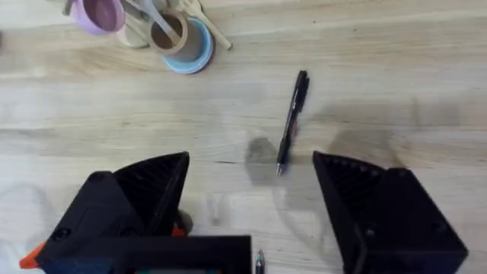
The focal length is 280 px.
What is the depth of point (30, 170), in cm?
48.2
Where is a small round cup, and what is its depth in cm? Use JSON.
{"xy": [99, 14], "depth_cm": 34.0}
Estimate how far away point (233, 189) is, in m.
0.392
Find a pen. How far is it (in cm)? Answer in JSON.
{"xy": [301, 84], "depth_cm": 36.8}
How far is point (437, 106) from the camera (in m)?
0.336
